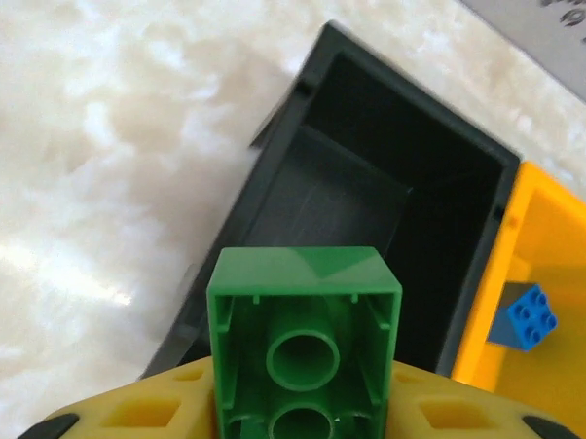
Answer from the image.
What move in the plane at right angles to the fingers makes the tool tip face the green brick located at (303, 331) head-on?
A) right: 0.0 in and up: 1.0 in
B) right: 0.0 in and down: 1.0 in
A
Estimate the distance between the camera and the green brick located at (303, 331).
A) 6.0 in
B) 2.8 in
B
